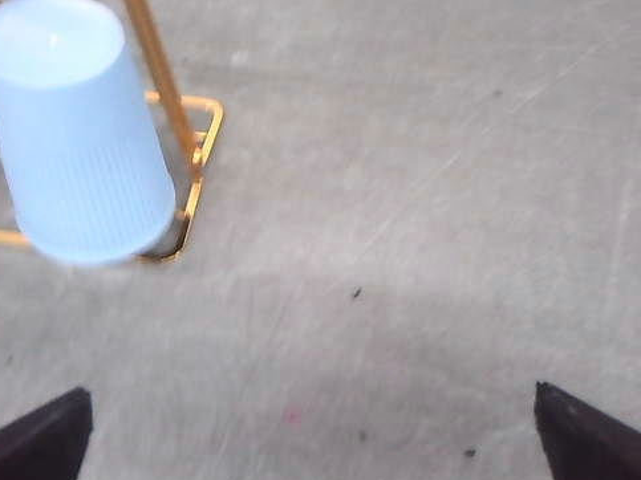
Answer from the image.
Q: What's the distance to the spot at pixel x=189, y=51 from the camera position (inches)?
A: 18.0
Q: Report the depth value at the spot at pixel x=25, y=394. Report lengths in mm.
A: 318
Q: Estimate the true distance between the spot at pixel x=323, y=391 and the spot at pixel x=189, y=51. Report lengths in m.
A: 0.282
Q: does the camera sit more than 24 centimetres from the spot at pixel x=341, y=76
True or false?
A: True.
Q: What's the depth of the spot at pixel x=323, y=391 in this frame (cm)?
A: 31.4
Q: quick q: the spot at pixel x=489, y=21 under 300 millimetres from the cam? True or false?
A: False.
